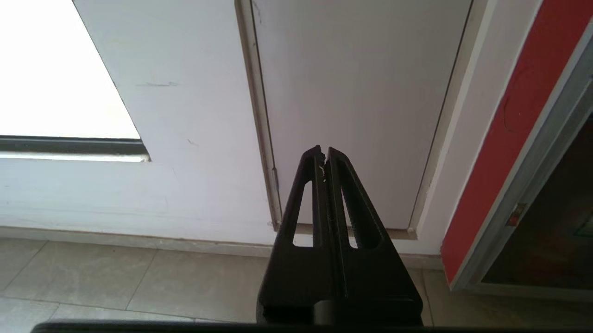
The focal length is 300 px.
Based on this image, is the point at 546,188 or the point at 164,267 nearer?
the point at 546,188

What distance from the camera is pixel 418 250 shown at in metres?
1.169

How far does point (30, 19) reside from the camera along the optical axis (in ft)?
2.767

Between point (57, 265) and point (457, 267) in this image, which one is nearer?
point (457, 267)

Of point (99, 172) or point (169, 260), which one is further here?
point (169, 260)

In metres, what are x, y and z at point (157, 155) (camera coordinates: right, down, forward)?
(-0.471, -0.048, 1.016)

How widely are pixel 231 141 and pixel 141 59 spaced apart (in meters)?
0.329

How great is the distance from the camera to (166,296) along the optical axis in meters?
1.200

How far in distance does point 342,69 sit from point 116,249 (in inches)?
50.46

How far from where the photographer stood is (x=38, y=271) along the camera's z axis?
1.326m

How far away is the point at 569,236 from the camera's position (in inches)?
30.63

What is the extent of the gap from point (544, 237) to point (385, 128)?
0.508 meters

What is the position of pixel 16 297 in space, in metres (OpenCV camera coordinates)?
(-1.164, 0.536, 1.241)

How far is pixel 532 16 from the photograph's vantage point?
63.3cm

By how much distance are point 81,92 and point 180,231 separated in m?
0.639

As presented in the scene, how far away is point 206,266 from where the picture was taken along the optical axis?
1287 millimetres

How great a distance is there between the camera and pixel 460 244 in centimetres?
94.6

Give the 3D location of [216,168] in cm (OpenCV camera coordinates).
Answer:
(-27.3, -0.4, 102.2)

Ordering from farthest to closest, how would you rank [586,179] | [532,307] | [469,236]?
[532,307], [469,236], [586,179]

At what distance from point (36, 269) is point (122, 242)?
1.252 feet

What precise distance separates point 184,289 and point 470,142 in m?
1.163

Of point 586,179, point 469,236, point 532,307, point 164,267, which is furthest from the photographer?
point 164,267

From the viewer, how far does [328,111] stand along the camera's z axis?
877 mm
